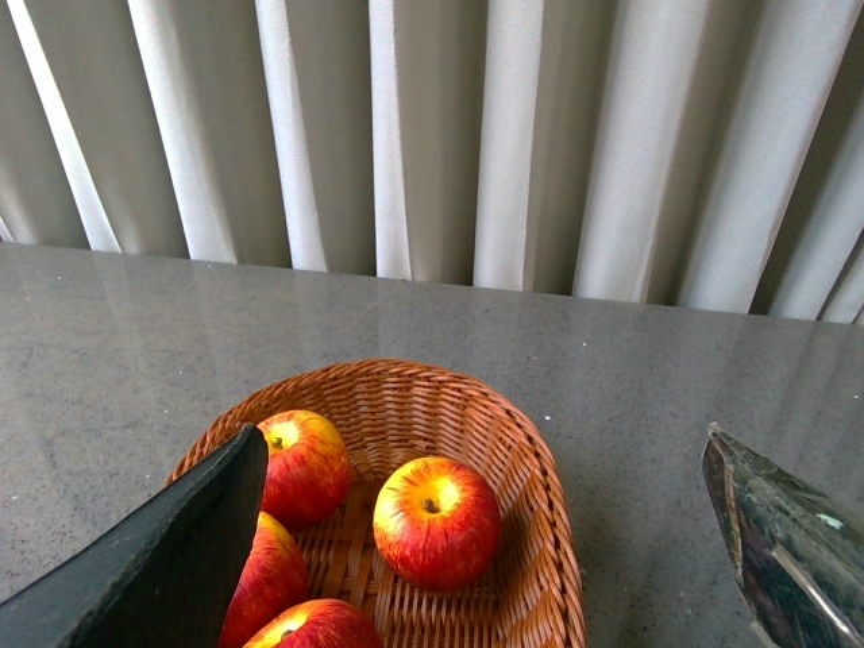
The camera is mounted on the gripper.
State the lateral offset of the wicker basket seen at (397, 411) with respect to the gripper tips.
left 3.5 cm
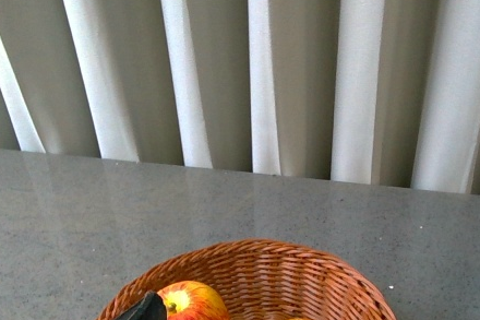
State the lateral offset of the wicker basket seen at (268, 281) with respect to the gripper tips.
left 3.7 cm
